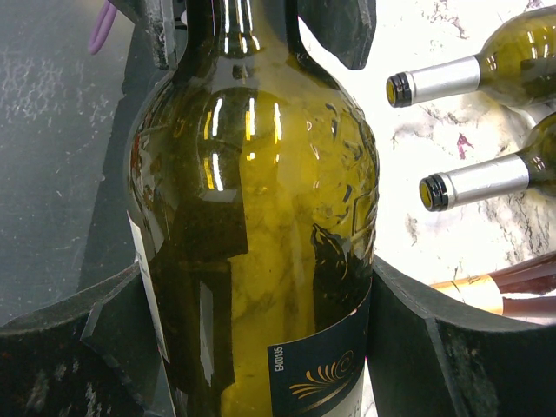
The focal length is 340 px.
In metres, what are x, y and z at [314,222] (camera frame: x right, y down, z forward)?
(0.008, 0.003, 0.078)

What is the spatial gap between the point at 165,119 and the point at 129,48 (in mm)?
406

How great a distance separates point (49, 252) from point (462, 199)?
372mm

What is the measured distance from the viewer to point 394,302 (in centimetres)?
9.1

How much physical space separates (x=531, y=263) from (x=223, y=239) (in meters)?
0.245

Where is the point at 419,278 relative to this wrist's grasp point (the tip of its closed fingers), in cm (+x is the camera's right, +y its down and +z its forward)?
(11.9, 3.6, 12.9)

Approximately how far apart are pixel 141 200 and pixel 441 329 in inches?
2.76

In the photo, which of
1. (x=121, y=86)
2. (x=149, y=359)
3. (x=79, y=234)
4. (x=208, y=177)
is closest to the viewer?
(x=208, y=177)

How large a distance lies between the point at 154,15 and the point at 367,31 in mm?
50

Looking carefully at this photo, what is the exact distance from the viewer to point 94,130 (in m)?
0.374

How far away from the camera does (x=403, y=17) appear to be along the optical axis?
1.213 feet

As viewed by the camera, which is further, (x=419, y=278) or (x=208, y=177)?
(x=419, y=278)

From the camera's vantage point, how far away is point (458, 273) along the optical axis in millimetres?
275

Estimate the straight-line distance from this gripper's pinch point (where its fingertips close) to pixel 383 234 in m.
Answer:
0.173

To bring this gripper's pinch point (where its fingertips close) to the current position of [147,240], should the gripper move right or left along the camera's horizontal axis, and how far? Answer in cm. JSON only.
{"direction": "left", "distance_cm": 2.6}

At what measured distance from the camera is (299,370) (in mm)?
88

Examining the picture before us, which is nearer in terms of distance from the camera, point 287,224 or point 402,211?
point 287,224

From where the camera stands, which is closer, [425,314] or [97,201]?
[425,314]

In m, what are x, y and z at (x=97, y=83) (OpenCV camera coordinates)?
(-0.215, -0.149, 0.396)

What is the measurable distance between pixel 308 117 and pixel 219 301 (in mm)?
47

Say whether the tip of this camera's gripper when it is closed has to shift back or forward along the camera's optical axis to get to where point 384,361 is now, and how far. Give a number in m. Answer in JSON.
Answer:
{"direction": "back", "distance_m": 0.047}

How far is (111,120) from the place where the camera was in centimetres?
37.5

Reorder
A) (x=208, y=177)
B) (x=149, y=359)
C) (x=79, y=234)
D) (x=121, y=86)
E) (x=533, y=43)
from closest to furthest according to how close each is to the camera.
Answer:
1. (x=208, y=177)
2. (x=149, y=359)
3. (x=533, y=43)
4. (x=79, y=234)
5. (x=121, y=86)

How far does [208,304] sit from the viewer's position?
80 mm

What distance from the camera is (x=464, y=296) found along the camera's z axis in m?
0.226

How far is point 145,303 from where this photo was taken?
10.6 centimetres

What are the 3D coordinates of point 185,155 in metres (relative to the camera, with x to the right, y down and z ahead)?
(-0.021, -0.012, 0.073)
